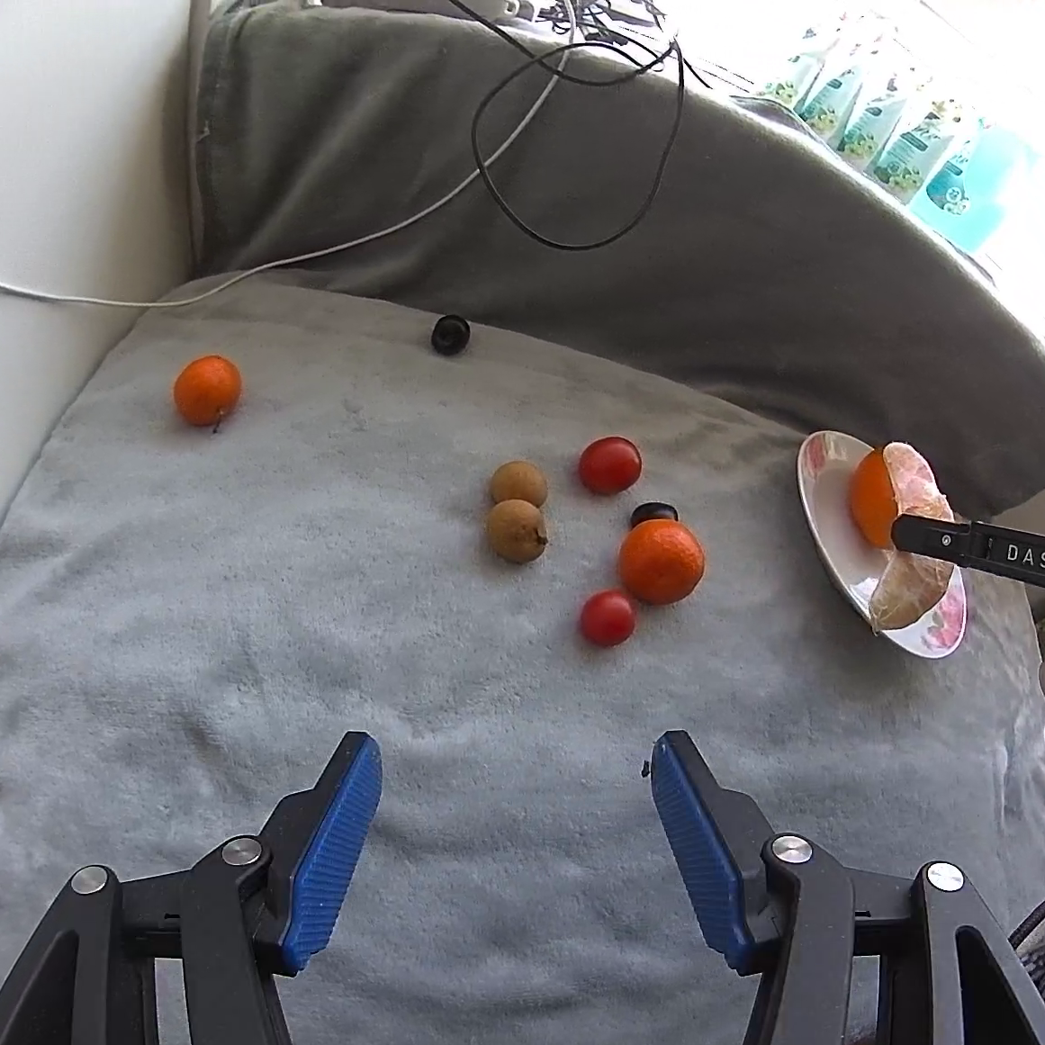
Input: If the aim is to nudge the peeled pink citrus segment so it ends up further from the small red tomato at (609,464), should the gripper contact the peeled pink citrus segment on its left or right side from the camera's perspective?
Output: left
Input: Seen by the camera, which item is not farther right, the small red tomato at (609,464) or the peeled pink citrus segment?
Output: the small red tomato
